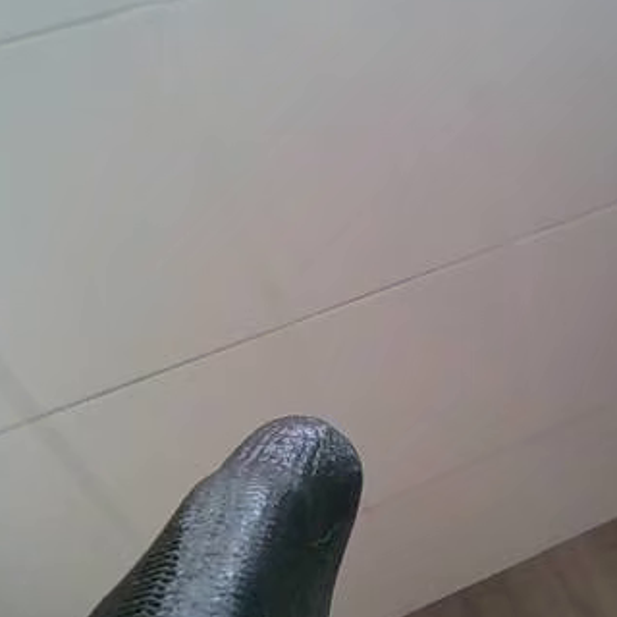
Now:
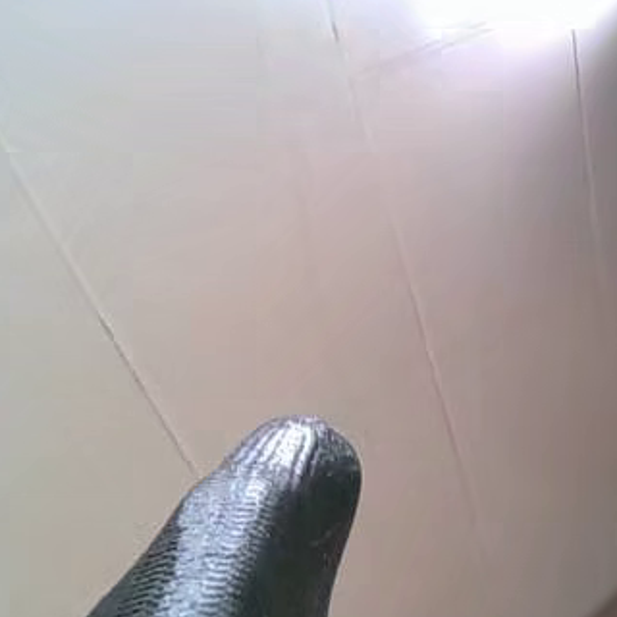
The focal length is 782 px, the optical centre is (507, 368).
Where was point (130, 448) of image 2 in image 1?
[453, 150]
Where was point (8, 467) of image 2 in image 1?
[364, 140]
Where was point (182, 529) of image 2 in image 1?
on the gripper
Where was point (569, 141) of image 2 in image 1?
out of view
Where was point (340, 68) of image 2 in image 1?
out of view
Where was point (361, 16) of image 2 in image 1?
out of view
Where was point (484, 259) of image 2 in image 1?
out of view
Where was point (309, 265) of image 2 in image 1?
out of view
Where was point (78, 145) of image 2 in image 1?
out of view
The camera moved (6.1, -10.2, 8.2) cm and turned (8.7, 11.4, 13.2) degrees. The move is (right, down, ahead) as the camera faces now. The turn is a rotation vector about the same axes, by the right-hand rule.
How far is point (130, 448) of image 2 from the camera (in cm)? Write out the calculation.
In image 1: (453, 150)
Lens distortion: small
With the camera's turn undone = (453, 150) rotated by (-8.7, -11.4, -13.2) degrees = (261, 303)
Parallax in y = 303 - 448 = -145 px
Pixels from centre = 303 - 368 = -65 px
Depth = (focal length × move down - pixels from centre × move ahead) / parallax = (782 × (-10.2) - (-65) × 8.2) / (-145) = (-7976.4 - (-533)) / (-145) = -7443.4 / (-145) = 51.3 cm
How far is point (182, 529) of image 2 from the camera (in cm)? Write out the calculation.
In image 1: it moves with the camera, so can't triangulate
Depth by eye ≈ 7.3 cm
